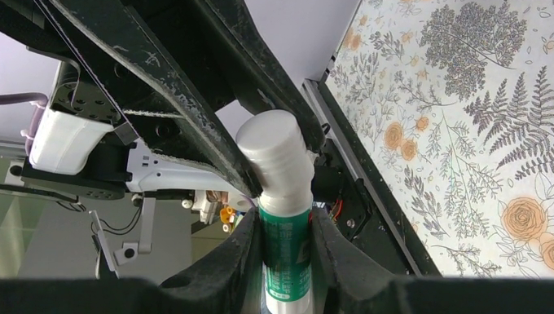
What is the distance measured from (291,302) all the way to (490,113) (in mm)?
327

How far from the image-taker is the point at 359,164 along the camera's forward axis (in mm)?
574

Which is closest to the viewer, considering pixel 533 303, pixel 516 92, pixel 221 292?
pixel 533 303

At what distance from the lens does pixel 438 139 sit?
0.419 metres

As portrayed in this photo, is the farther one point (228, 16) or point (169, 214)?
point (169, 214)

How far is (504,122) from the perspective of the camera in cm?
34.2

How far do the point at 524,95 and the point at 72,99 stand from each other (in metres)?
0.401

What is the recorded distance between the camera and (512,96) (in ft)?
1.113

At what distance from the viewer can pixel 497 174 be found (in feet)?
1.121

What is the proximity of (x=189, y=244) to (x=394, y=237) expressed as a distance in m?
2.402

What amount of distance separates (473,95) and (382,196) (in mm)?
190

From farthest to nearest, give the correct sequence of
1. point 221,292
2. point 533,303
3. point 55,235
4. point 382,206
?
point 55,235, point 382,206, point 221,292, point 533,303

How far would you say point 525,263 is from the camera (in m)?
0.302

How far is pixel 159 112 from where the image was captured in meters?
0.140

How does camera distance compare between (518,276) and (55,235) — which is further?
(55,235)

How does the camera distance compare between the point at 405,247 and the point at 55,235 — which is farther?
the point at 55,235

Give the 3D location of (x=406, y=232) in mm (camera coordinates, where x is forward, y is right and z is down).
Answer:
(453, 171, 99)

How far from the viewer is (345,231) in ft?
0.351

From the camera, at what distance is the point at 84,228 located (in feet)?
7.917

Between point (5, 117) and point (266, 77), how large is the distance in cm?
83.7

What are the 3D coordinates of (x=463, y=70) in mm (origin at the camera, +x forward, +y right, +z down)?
(399, 214, -99)

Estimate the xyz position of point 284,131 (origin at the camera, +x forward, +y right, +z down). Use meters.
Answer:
(0.106, 0.002, -0.008)

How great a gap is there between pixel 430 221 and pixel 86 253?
243.2 cm
